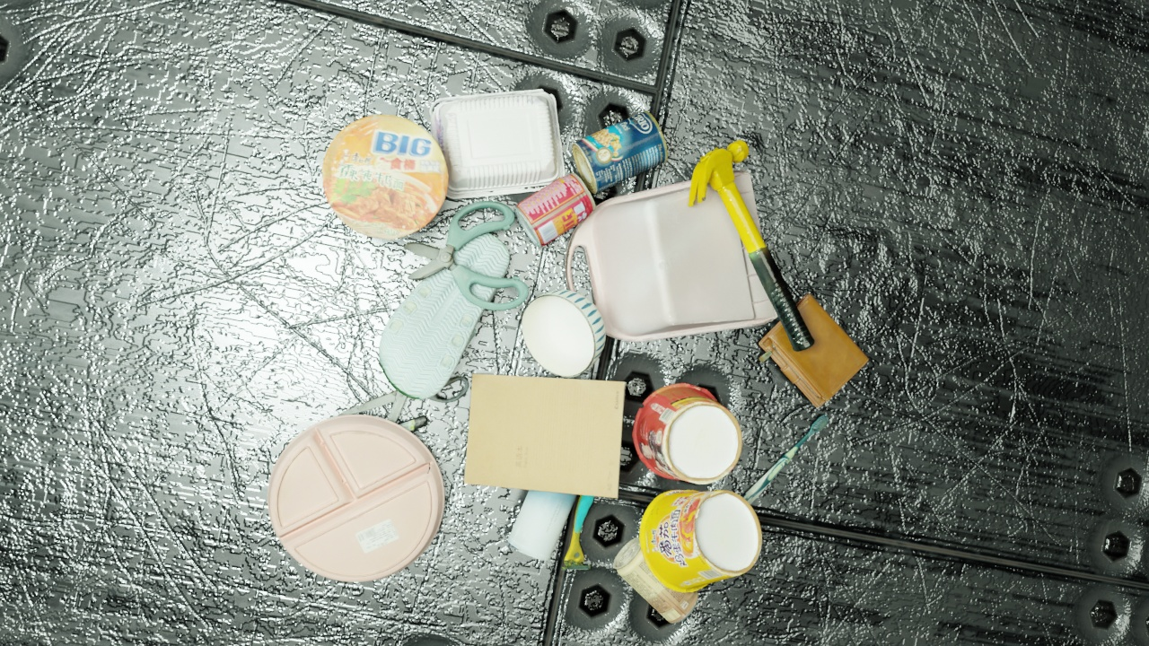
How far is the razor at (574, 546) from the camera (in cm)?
113.4
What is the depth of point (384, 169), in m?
0.993
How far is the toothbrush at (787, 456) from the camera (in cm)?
118.2
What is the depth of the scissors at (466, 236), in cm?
107.2
